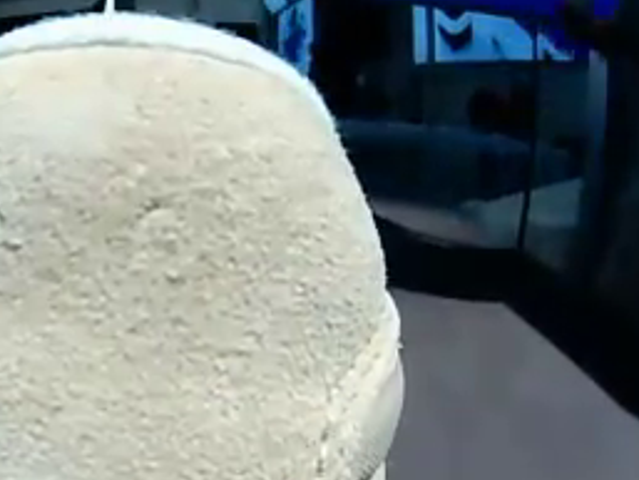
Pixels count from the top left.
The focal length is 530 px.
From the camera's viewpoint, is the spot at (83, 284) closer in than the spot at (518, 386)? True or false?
True.
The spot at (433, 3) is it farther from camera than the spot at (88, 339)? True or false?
True.
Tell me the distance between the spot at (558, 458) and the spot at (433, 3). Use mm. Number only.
1472
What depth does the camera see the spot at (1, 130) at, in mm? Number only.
45
